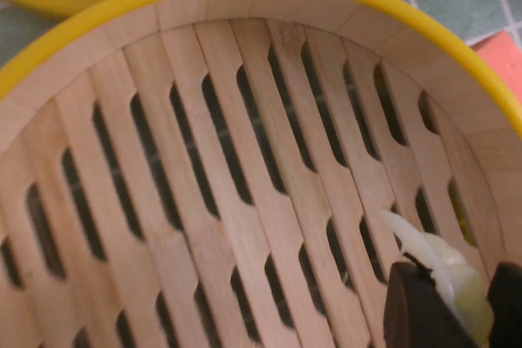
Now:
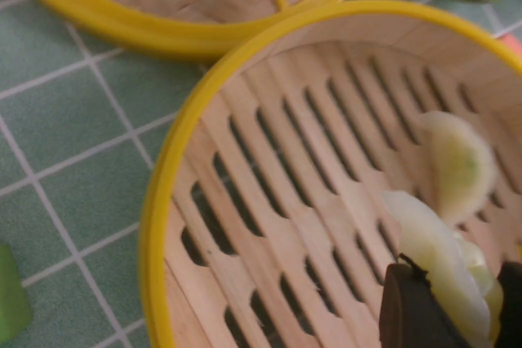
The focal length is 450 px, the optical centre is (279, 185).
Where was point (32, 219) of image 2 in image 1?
out of view
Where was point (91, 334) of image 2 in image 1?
out of view
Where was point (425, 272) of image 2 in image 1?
on the gripper
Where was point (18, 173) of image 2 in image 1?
out of view
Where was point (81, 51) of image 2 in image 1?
out of view
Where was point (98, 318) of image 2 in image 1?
out of view
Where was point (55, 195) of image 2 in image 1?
out of view
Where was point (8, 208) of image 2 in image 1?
out of view
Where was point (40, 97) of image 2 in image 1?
out of view
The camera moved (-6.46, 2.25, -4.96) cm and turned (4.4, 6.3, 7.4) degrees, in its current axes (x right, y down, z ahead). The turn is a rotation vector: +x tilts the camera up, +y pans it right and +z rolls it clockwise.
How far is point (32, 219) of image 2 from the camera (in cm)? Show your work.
Same point in image 1: out of view, so can't triangulate
Estimated depth ≈ 20.3 cm
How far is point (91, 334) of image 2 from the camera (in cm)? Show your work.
Same point in image 1: out of view, so can't triangulate
Estimated depth ≈ 20.3 cm
